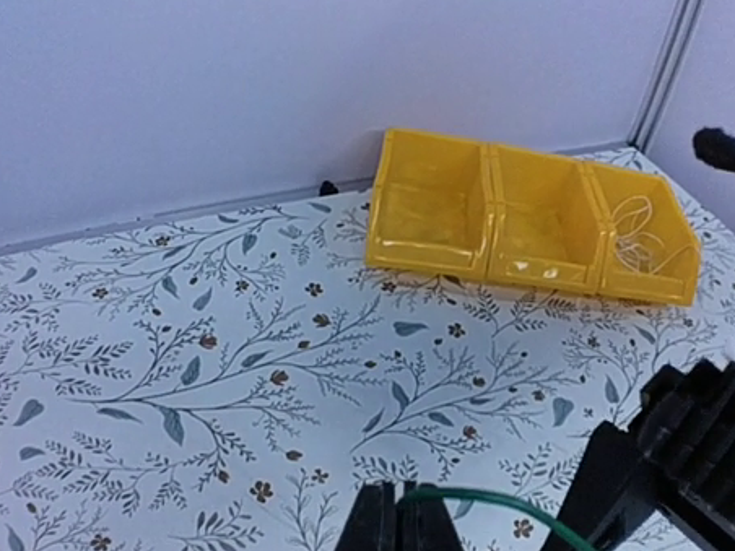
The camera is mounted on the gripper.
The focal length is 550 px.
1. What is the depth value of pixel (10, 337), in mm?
449 millimeters
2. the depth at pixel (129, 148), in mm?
542 millimeters
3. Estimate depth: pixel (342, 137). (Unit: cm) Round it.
64 centimeters
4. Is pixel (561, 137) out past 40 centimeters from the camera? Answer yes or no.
yes
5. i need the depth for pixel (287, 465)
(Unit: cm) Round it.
41 centimeters
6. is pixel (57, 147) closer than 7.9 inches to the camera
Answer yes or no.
no
